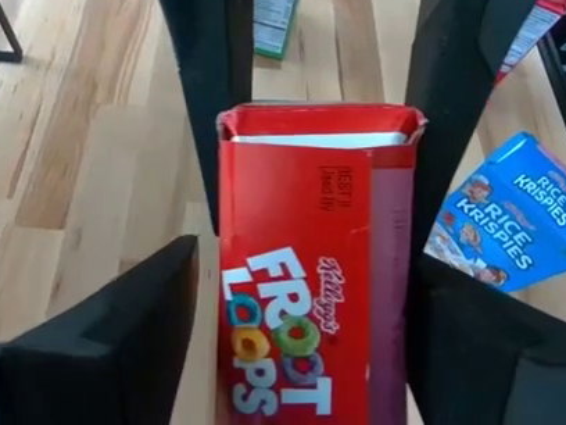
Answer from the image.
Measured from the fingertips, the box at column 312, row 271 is 36 millimetres away.
